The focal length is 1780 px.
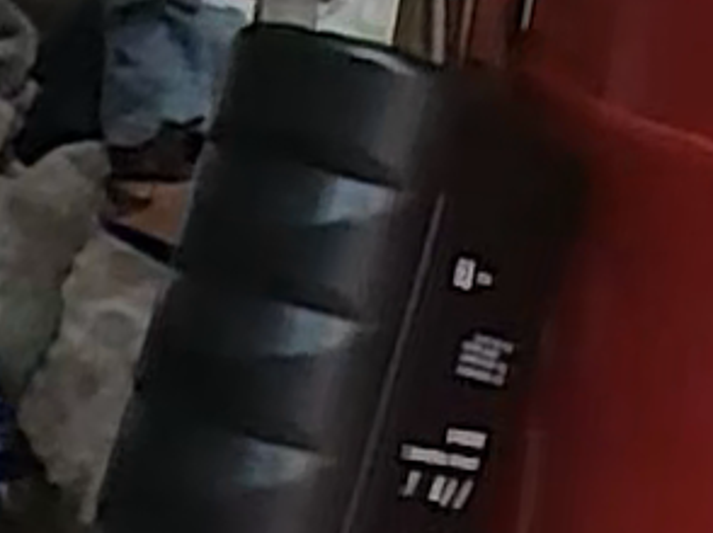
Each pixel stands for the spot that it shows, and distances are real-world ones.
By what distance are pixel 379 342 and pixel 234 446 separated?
0.037 m

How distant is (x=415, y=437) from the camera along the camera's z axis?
39.2cm

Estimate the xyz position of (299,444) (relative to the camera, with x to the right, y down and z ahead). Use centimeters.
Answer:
(-1.2, 3.6, 36.4)

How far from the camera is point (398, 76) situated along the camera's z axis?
0.367m

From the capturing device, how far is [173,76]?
1.125 metres

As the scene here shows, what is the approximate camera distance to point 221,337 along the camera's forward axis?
0.370m

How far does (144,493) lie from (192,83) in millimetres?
776

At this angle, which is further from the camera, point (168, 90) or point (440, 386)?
point (168, 90)

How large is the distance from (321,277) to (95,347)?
37.7 centimetres

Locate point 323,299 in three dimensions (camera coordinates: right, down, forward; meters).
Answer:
(-0.007, 0.007, 0.363)

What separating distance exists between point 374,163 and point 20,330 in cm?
38.9

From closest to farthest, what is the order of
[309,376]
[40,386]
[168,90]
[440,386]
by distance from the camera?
[309,376] < [440,386] < [40,386] < [168,90]

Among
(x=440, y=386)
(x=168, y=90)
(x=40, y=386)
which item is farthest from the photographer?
(x=168, y=90)

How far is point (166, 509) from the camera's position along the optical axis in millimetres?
367

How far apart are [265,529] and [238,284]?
0.166 feet

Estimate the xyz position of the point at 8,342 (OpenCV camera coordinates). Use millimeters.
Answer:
(-142, 31, 718)

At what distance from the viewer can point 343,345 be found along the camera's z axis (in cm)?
36.4

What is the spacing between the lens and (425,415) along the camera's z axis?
0.395 meters

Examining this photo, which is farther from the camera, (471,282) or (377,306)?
(471,282)

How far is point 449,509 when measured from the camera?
422mm

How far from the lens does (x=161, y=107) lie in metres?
1.102

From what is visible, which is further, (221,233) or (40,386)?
(40,386)

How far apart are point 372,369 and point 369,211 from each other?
0.107ft
